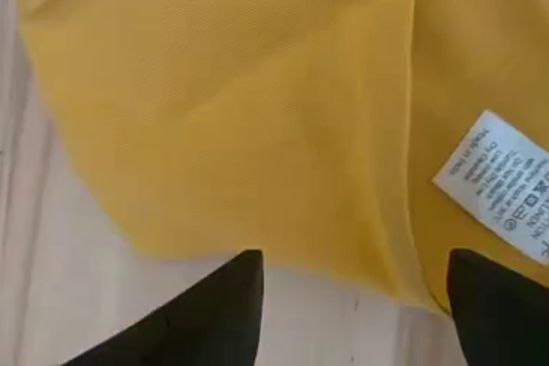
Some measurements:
what's the side-to-side gap from the fingers to the cloth at 278,51
Measure in centimetres.
2.0 centimeters to the left.

If the end effector travels 12 centimeters straight along where it's pointed, does it stop short of the cloth at 278,51?
No.

